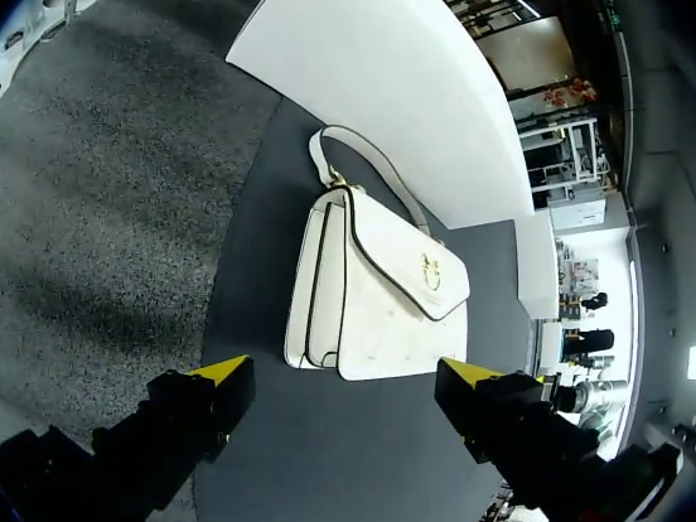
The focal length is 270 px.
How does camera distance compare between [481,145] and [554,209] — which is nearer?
[481,145]

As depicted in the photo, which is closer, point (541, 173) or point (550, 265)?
point (550, 265)

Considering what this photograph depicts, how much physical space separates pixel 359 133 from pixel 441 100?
91 millimetres

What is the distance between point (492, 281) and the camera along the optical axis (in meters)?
0.565

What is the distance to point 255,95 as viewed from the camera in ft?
0.654

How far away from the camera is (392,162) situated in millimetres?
282

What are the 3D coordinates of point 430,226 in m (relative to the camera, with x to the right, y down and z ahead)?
(0.118, -0.050, 0.369)

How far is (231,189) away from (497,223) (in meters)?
0.704

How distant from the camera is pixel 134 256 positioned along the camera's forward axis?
0.130 metres

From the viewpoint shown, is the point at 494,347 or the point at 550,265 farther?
the point at 550,265

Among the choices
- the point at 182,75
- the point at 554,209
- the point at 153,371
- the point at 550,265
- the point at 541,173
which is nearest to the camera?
the point at 153,371

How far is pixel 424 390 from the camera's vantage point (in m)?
0.323

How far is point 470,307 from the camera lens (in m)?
0.454

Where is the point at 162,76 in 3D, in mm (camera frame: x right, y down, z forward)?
(-151, -154, 138)

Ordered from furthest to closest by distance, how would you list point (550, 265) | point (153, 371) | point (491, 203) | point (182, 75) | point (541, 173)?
point (541, 173) → point (550, 265) → point (491, 203) → point (182, 75) → point (153, 371)

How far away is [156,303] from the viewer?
137 mm

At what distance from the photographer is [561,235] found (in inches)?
154.82

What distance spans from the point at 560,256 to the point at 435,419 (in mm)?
5869

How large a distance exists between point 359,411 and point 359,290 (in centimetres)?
15.4

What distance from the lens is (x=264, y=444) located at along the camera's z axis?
169 mm

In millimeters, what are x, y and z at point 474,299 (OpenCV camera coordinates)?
(245, 73, 472)

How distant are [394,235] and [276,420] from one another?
17.5cm

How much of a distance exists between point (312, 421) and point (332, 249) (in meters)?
0.153
